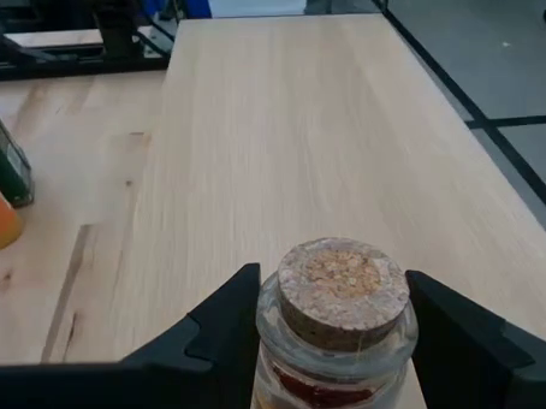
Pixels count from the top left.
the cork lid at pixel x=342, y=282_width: 2.8 cm
